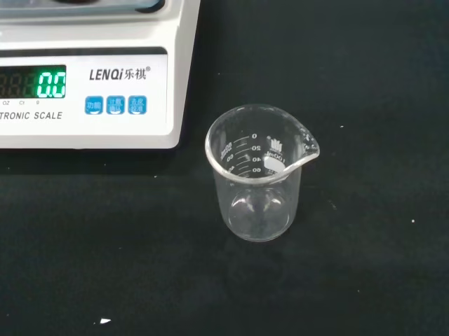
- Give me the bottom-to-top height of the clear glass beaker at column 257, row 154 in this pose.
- 77 mm
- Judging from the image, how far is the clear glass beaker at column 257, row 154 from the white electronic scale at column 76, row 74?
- 151 mm
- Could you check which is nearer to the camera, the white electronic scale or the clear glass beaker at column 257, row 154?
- the clear glass beaker
